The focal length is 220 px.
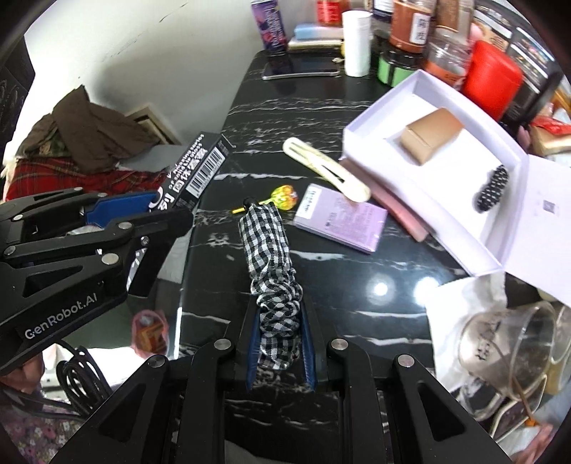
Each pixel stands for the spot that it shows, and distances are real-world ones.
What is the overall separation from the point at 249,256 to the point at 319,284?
0.418 feet

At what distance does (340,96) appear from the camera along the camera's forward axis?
11.32 inches

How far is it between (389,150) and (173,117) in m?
0.759

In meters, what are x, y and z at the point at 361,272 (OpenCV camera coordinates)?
(0.084, 0.030, 0.219)

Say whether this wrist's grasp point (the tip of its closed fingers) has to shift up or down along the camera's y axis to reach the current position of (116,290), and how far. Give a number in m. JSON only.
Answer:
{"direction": "up", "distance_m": 0.021}

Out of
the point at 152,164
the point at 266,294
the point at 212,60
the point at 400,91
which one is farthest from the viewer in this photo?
the point at 152,164

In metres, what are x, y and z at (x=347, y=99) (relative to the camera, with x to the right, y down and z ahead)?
(0.105, -0.230, 0.284)

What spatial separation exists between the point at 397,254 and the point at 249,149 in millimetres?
235

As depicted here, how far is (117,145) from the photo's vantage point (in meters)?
0.541

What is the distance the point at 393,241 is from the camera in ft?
0.721

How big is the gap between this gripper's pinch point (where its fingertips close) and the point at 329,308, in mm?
105

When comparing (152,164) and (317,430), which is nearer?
(317,430)

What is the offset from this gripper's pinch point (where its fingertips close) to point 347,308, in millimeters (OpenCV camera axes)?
(67, 31, 84)

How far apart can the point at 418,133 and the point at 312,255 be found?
0.642ft

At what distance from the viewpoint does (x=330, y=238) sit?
226 mm

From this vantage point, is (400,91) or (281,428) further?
(400,91)

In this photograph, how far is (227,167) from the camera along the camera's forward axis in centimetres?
28.7

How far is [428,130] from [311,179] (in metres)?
0.167

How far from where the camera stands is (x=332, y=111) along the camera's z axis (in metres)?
0.281

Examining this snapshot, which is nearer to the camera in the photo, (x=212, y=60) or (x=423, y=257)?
(x=423, y=257)

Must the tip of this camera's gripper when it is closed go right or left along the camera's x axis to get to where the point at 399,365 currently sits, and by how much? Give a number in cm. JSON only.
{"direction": "right", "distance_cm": 3.9}

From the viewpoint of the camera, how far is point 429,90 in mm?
230

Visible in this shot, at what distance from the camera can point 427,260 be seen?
8.12 inches

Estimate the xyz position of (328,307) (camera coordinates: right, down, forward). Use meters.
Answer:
(0.048, 0.066, 0.217)

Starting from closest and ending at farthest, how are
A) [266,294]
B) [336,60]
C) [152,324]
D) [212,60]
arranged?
[266,294] < [336,60] < [212,60] < [152,324]

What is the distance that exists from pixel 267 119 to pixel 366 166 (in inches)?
6.75

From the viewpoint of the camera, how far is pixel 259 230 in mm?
114
